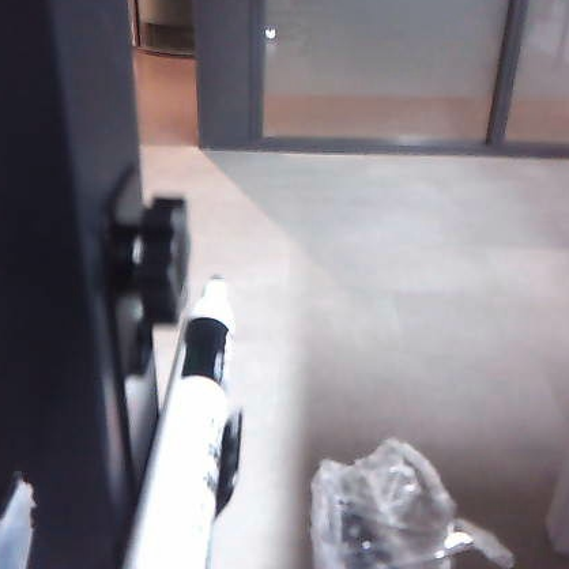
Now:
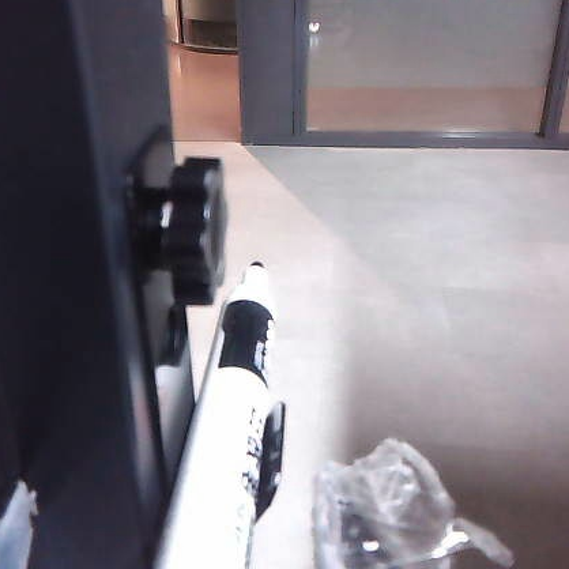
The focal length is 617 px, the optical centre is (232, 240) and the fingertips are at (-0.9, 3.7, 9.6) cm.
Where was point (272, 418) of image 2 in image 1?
[230, 426]
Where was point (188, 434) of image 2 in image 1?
[154, 440]
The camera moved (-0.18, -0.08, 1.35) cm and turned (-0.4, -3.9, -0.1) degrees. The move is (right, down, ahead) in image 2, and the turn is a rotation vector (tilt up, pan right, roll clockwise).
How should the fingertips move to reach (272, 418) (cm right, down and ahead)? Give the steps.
Match in image 1: (230, 426)
Lens distortion: small
Without the rotation = (230, 426) rotated by (0.4, 3.9, 0.1) degrees = (272, 422)
Parallax in y = 422 - 418 = 4 px, too small to triangulate
Estimated depth ≈ 12.3 cm
Right of the camera = (x - centre x) × depth / focal length = (272 - 232) × 12.3 / 617 = 0.8 cm
Down from the camera = (y - centre y) × depth / focal length = (418 - 240) × 12.3 / 617 = 3.5 cm
From the fingertips = (right, down, depth) - fingertips = (0.8, 3.5, 12.3) - (-0.9, 3.7, 9.6) = (1.7, -0.2, 2.7) cm
Would the fingertips close on that exact spot? no
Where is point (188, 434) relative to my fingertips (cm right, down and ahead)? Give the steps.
Match in image 1: (154, 440)
Lens distortion: small
Without the rotation = (154, 440) rotated by (0.4, 3.9, 0.1) degrees = (196, 434)
Parallax in x = 196 - 188 = 8 px, too small to triangulate
Estimated depth ≈ 11.7 cm
Right of the camera = (x - centre x) × depth / focal length = (188 - 232) × 11.7 / 617 = -0.8 cm
Down from the camera = (y - centre y) × depth / focal length = (434 - 240) × 11.7 / 617 = 3.7 cm
From the fingertips = (right, down, depth) - fingertips = (-0.8, 3.7, 11.7) - (-0.9, 3.7, 9.6) = (0.1, 0.0, 2.1) cm
Would the fingertips close on that exact spot? no
